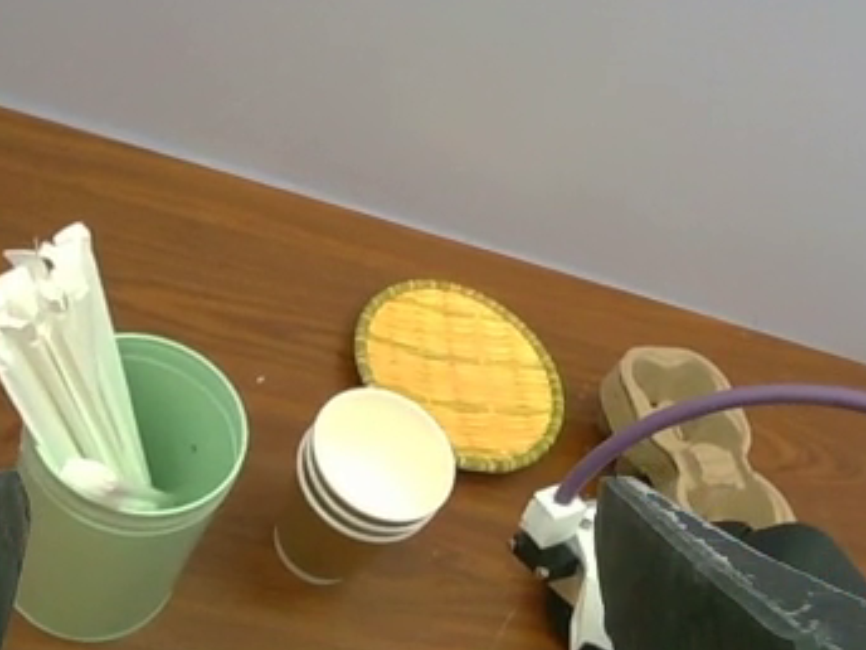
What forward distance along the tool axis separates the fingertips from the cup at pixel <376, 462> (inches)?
It's 9.5 inches.
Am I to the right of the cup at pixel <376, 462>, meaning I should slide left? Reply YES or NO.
NO.
